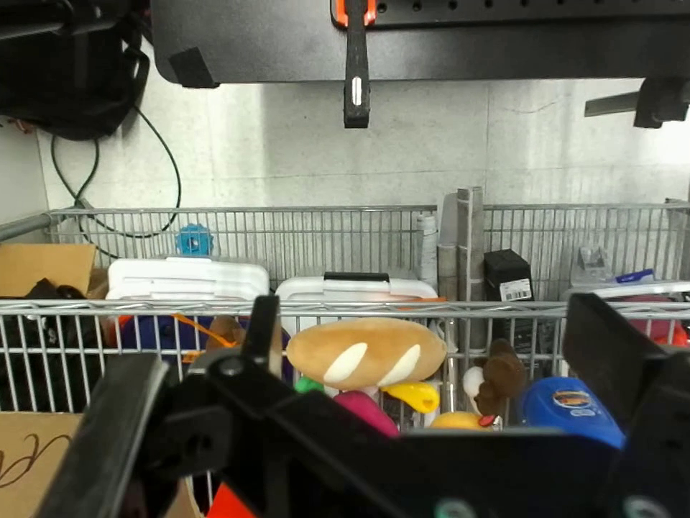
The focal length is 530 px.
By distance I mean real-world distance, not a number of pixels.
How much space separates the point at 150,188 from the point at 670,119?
1.04 metres

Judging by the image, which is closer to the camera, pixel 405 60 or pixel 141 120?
pixel 405 60

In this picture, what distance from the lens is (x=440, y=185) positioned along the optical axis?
118.7 cm

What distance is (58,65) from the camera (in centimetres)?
91.1

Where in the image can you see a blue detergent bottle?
[573,410]

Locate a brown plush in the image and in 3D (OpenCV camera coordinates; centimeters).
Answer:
(501, 374), at (13.5, 10.0, 46.1)

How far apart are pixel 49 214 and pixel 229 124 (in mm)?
421

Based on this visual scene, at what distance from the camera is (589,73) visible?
407 mm

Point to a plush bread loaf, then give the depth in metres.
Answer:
[368, 352], 0.448 metres

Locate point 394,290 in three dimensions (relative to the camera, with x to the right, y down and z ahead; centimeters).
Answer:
(8.7, 5.5, 92.7)

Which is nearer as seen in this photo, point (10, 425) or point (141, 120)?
point (10, 425)

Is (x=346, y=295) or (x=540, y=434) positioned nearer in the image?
(x=540, y=434)

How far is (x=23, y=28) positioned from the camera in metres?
0.28

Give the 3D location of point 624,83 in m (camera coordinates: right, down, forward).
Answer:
(0.588, -0.368, 1.126)

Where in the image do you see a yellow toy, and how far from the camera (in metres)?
[415,396], 0.497 metres

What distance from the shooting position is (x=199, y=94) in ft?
3.76

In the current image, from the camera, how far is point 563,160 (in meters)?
1.16

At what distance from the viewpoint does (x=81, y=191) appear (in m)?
1.20

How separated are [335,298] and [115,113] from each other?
0.59 metres

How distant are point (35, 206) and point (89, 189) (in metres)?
0.12

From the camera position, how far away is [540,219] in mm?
1103
